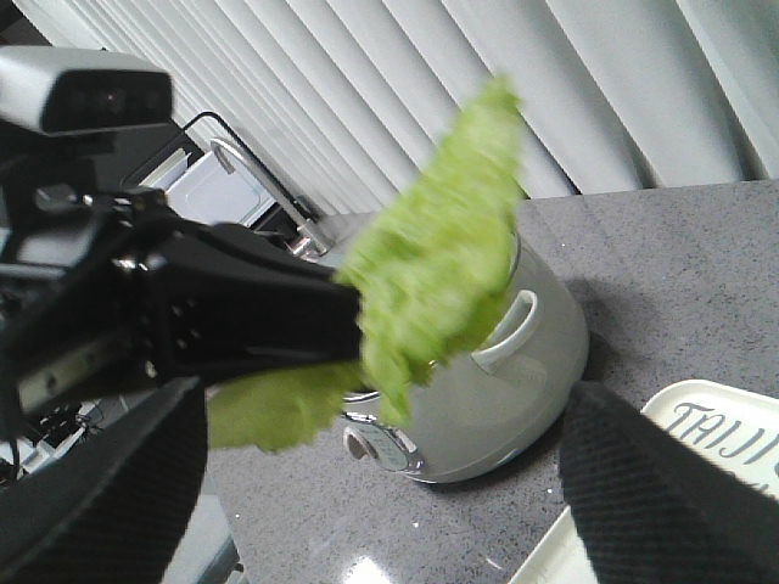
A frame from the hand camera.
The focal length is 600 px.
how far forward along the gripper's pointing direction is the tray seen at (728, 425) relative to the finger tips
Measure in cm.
25.4cm ahead.
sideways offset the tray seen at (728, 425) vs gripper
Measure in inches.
9.5in right.
